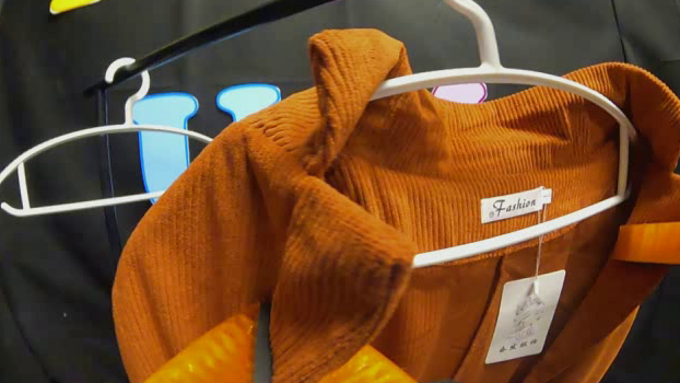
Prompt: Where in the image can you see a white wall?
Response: Not in the image.

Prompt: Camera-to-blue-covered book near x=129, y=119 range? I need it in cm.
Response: Can't see any blue-covered book.

